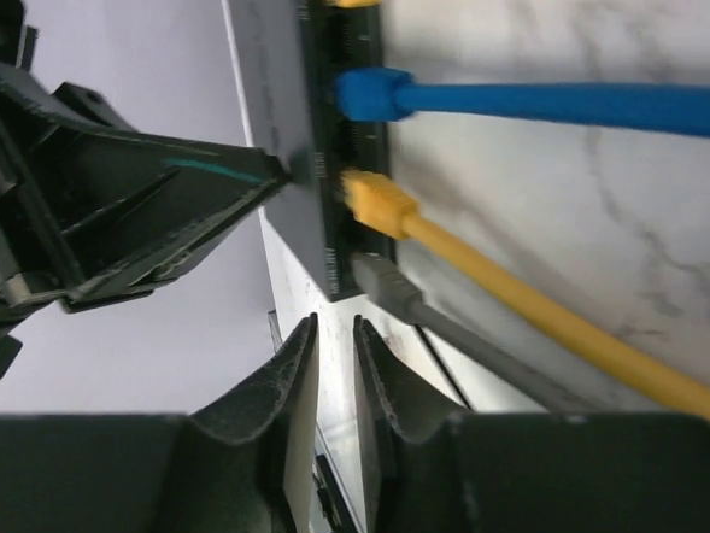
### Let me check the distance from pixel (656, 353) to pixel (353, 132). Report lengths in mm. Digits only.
99

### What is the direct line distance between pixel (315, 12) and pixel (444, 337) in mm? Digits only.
94

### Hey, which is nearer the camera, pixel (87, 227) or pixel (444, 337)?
pixel (444, 337)

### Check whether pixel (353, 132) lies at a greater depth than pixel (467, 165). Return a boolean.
true

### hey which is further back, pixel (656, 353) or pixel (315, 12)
pixel (315, 12)

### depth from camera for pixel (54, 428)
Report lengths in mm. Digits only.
33

